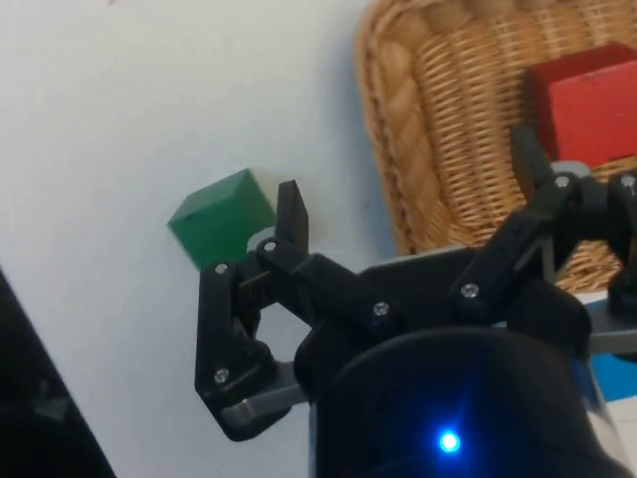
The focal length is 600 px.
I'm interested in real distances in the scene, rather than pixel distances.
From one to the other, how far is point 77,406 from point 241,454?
15.0 centimetres

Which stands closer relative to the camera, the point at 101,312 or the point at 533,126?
the point at 533,126

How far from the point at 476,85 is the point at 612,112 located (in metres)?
0.08

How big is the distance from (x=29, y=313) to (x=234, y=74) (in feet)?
0.87

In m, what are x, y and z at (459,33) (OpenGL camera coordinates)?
(0.079, 0.124, -0.349)

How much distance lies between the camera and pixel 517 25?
0.35 m

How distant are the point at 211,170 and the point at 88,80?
0.10m

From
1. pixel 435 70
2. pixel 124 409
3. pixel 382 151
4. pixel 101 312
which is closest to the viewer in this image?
pixel 382 151

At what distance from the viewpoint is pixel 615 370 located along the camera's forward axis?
40.9 centimetres

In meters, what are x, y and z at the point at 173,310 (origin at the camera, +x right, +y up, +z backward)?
(-0.115, -0.047, -0.476)

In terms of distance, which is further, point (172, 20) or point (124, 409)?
point (124, 409)

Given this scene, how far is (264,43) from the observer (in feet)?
1.23

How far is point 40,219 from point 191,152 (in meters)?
0.13

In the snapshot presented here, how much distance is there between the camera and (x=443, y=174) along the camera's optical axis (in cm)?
38.8

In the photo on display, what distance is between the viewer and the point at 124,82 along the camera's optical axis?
0.39 metres

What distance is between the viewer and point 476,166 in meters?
0.38

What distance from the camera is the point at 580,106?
0.31 m

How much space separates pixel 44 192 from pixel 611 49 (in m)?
0.38

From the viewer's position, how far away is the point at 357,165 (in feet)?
1.33

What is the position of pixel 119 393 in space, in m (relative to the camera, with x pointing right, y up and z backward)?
(-0.172, -0.124, -0.524)

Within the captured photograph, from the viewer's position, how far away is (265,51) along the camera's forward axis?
1.233 ft

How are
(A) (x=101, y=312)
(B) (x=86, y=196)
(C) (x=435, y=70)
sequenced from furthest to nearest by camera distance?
(A) (x=101, y=312) > (B) (x=86, y=196) > (C) (x=435, y=70)

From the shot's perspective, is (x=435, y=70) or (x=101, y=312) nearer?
(x=435, y=70)
